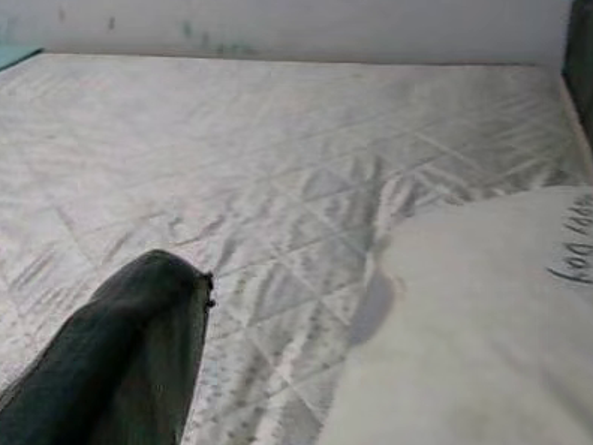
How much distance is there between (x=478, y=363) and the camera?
0.38m

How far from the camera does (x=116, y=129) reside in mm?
1153

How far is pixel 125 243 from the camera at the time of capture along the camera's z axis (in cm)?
83.0

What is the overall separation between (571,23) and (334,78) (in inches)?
18.73

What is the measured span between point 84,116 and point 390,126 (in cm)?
57.9

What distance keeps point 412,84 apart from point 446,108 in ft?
0.45

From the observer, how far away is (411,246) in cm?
55.6

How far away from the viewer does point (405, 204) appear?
0.86 meters

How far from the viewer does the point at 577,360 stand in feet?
1.17

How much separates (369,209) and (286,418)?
0.37 meters

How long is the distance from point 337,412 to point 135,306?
1.195 feet

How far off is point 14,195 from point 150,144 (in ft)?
0.75

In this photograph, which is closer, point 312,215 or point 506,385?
point 506,385

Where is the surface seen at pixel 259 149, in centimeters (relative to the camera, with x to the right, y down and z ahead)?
(-5.9, -12.0, 104.2)

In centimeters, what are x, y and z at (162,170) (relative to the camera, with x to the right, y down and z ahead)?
(-20.9, -8.0, 100.4)

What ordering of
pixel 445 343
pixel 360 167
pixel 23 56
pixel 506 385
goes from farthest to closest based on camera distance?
pixel 23 56 → pixel 360 167 → pixel 445 343 → pixel 506 385

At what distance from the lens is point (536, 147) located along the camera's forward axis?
96.2 cm

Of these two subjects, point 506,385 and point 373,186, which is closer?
point 506,385

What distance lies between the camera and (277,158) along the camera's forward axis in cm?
100.5

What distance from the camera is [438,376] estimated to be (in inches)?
15.10

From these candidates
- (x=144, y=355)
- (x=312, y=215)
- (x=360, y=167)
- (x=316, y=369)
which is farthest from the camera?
(x=360, y=167)

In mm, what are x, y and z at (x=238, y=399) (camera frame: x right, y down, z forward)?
(-55, 170, 588)
